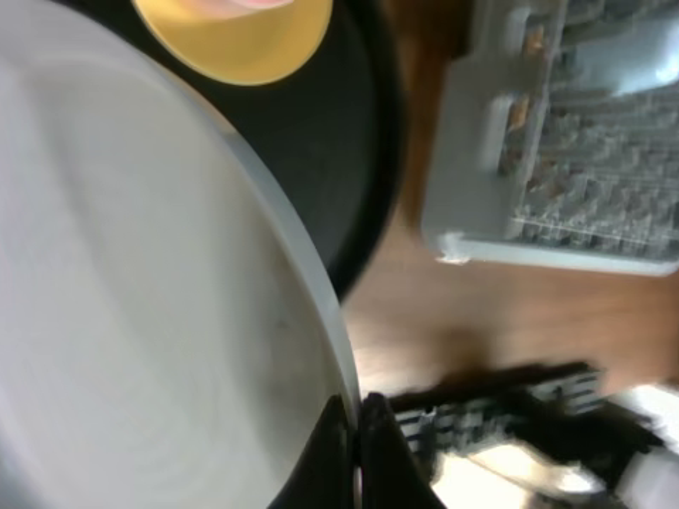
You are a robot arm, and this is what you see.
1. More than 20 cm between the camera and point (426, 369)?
Yes
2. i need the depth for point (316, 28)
29.7 cm
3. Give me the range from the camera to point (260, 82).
28.7 cm
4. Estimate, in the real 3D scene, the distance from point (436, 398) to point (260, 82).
36.0 cm
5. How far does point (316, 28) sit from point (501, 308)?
35.8 cm
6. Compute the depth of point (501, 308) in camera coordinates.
51.1 cm
